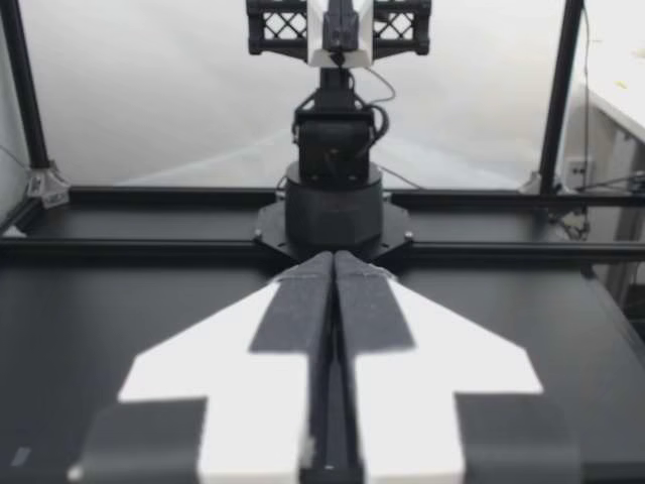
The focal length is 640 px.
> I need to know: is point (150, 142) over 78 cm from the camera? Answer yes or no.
Yes.
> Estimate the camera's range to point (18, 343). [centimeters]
Roughly 64.3 cm.
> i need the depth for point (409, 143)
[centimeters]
Roughly 107.1 cm.
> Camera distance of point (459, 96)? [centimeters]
Roughly 102.6 cm.
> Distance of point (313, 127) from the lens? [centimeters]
Roughly 69.3 cm.
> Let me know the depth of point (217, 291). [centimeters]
Roughly 72.8 cm.
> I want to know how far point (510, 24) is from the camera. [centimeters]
Roughly 96.2 cm.
